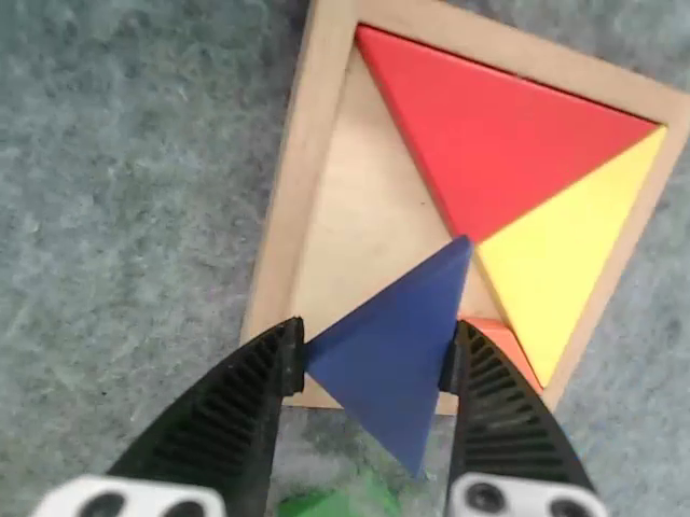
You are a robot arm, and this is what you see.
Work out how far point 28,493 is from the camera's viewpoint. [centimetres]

15.2 centimetres

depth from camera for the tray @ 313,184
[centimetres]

12.7 centimetres

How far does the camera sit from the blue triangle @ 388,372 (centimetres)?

12.6 centimetres

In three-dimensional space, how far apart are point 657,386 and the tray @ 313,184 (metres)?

0.182 metres

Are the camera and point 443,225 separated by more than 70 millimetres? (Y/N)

Y

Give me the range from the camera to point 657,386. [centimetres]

21.2 centimetres

